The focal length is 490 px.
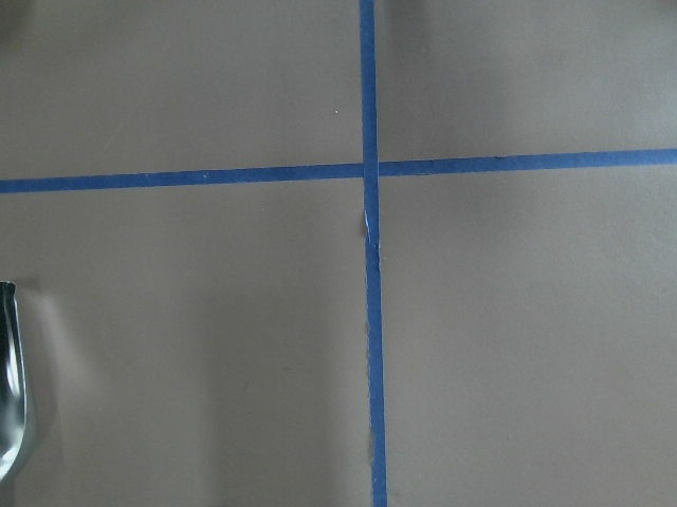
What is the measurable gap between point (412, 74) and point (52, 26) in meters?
0.267

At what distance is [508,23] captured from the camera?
0.332 metres

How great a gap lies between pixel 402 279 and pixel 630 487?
0.205 m

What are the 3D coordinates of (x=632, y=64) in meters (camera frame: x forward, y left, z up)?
(0.325, -0.195, 0.125)

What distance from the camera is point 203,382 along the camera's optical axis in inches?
13.79

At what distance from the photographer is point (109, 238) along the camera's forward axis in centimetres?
35.7

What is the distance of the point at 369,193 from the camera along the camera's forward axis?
1.115 ft

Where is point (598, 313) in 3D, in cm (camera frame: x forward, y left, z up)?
(32.7, -17.3, -4.1)

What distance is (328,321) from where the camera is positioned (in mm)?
342

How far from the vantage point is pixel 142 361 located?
1.163ft

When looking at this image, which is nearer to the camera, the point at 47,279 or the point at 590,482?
the point at 590,482

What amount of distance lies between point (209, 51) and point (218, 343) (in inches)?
8.25

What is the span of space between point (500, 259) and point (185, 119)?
242 millimetres

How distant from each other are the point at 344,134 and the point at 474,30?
0.113 m

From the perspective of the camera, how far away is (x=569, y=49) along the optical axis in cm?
32.8

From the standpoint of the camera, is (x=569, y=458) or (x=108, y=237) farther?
(x=108, y=237)

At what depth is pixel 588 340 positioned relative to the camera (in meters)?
0.327

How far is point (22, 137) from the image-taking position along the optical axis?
362 mm

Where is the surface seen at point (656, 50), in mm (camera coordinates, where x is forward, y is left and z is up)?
(323, -210, 134)

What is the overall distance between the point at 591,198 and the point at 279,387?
24.9cm
